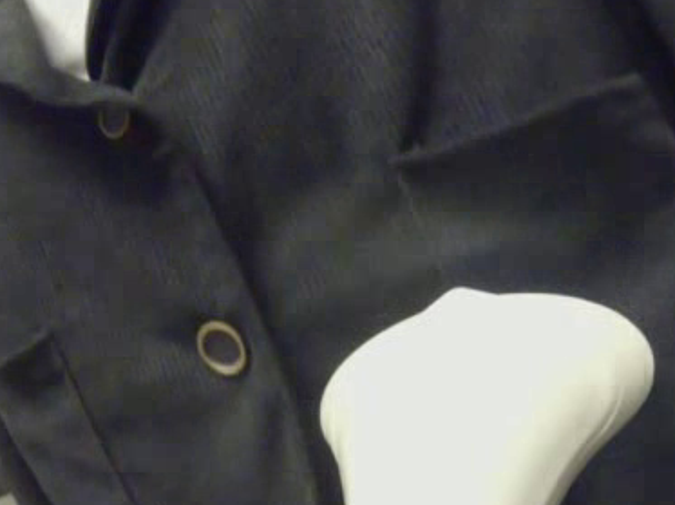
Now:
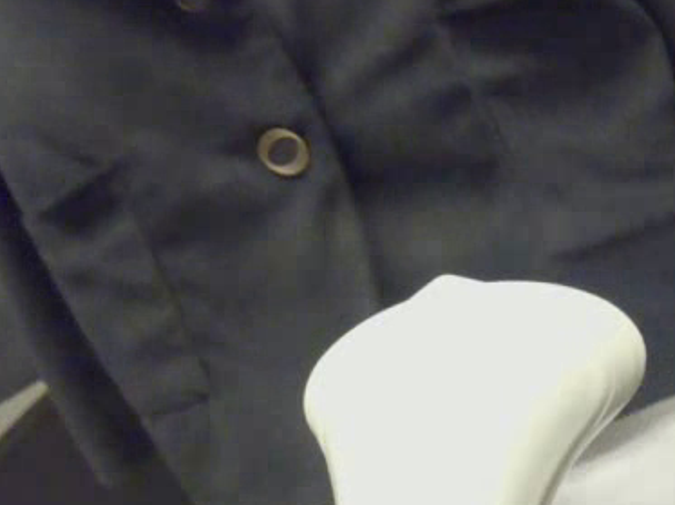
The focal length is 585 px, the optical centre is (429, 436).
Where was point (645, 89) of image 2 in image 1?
[665, 273]
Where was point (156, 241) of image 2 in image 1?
[101, 425]
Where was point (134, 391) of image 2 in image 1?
out of view
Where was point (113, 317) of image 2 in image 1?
[71, 490]
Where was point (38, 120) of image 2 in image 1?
out of view
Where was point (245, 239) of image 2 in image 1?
[188, 439]
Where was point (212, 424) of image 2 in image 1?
out of view
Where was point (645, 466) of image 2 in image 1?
out of view
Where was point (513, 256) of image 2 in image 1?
hidden
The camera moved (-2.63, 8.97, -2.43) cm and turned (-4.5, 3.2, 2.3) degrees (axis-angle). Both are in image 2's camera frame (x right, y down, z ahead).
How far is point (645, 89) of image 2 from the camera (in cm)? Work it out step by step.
Same point in image 1: (665, 273)
Lens distortion: too large to triangulate
Estimated depth: about 18.6 cm
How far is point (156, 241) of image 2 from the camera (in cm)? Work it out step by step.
Same point in image 1: (101, 425)
Lens distortion: too large to triangulate
Estimated depth: about 24.5 cm
